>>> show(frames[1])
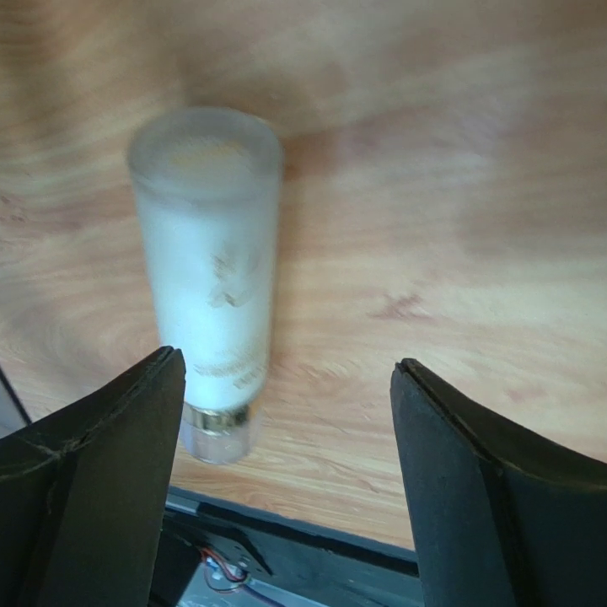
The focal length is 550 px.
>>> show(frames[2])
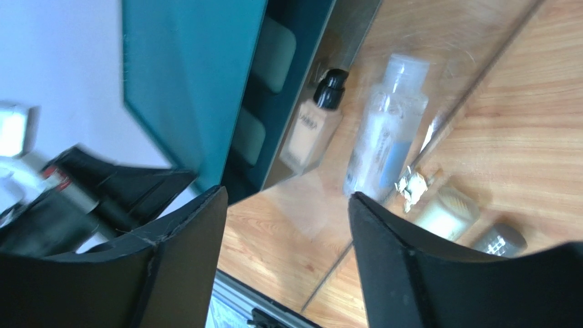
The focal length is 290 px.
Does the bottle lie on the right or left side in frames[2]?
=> Right
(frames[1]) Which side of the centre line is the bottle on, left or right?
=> Left
